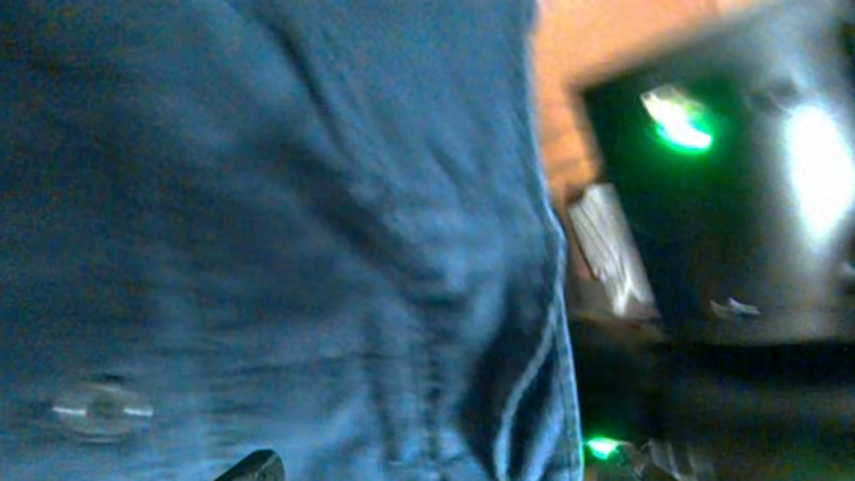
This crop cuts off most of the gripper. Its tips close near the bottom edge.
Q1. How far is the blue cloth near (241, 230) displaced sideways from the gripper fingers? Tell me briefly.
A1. Approximately 0.087 m left.

